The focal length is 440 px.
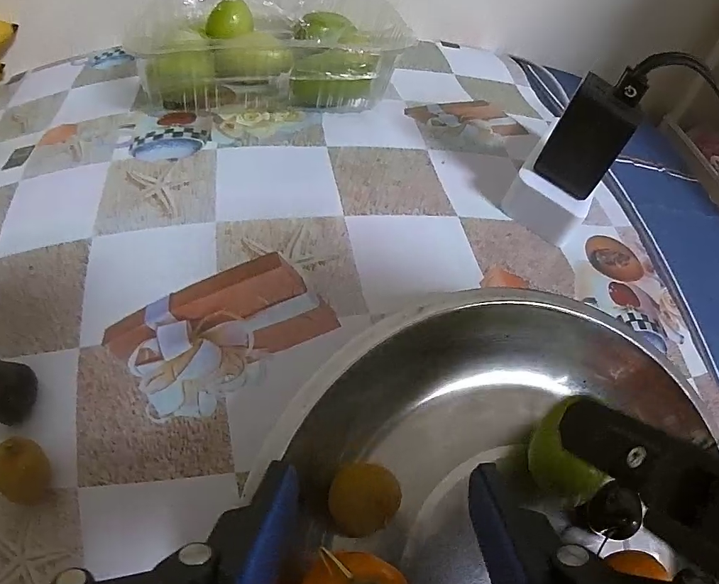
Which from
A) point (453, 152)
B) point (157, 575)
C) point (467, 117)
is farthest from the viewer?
point (467, 117)

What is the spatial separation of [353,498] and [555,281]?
0.548 feet

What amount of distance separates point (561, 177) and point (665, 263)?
0.13 metres

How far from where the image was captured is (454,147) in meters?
0.28

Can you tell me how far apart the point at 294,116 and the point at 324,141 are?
0.03 meters

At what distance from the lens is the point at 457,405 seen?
0.571 feet

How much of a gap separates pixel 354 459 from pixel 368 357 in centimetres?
3.8

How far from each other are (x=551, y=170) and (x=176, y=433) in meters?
0.23

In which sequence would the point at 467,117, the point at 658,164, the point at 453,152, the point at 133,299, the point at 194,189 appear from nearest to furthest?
the point at 133,299 → the point at 194,189 → the point at 453,152 → the point at 467,117 → the point at 658,164

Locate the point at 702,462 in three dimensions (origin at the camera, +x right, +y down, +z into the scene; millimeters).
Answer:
(58, 26, 52)

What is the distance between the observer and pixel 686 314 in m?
0.24

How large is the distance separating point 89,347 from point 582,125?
26.0 centimetres

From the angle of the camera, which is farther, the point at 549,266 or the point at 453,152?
the point at 453,152

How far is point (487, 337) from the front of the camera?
0.18 meters

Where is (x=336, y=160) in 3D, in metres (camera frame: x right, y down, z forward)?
(-0.014, -0.078, 0.250)

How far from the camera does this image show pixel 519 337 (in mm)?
180

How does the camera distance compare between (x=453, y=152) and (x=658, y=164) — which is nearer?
(x=453, y=152)

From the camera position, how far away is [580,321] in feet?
0.58

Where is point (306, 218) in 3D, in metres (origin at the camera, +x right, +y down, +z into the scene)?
(-0.027, -0.038, 0.220)

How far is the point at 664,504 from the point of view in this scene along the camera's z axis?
55 millimetres

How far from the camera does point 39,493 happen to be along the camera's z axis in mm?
114

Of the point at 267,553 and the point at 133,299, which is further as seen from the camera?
the point at 133,299

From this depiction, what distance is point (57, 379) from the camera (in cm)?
15.1
